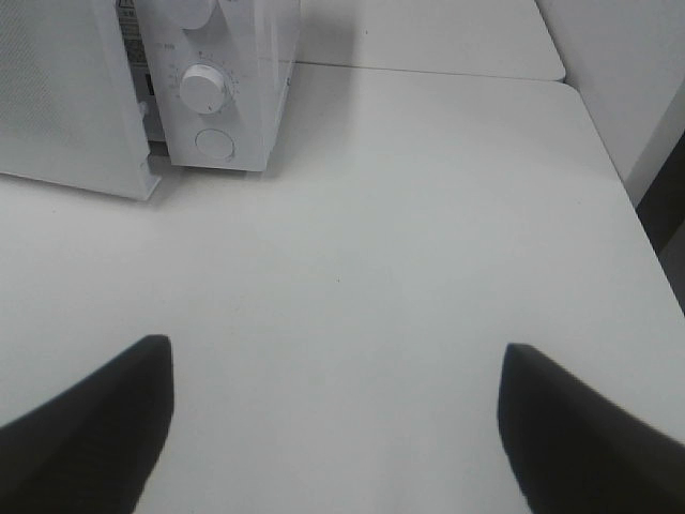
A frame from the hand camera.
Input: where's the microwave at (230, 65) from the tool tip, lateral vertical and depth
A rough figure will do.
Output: Left 8cm / up 5cm / forward 36cm
